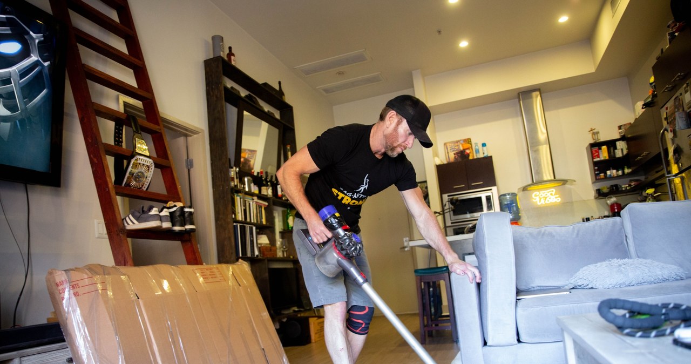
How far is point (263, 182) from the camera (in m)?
4.891
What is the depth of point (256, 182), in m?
4.852
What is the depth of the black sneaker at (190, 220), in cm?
299.8
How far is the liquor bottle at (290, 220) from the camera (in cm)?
539.5
